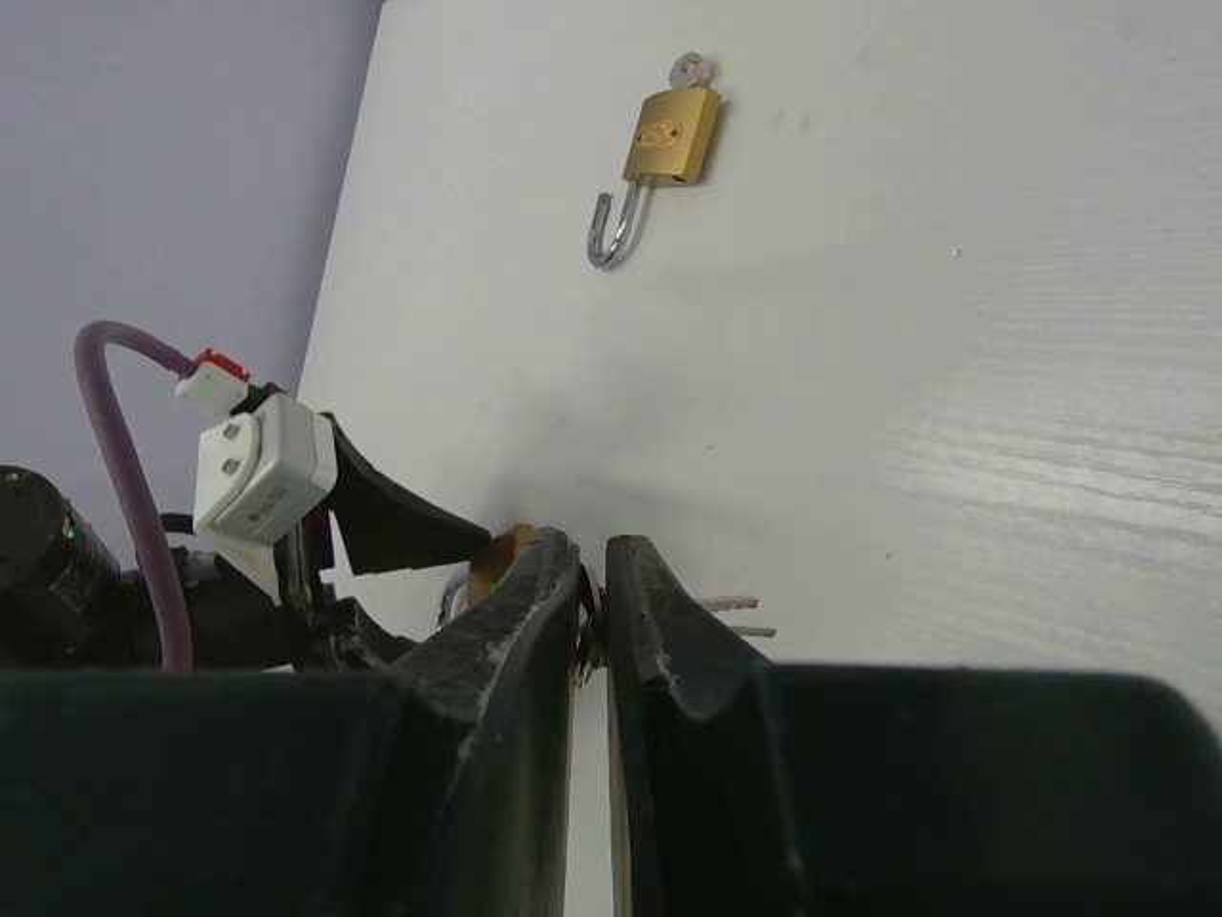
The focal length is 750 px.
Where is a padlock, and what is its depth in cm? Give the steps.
Position in the image: (676, 123)
Opposite edges: (659, 183), (686, 88)
Apparent size = sqrt((686 - 659)^2 + (183 - 88)^2) = 99 px
Actual size ≈ 4.3 cm
Distance = focal length * actual size / apparent size = 750 * 4.3 / 99 = 32.6 cm
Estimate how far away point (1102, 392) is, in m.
0.196
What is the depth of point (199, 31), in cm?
72.5
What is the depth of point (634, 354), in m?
0.355
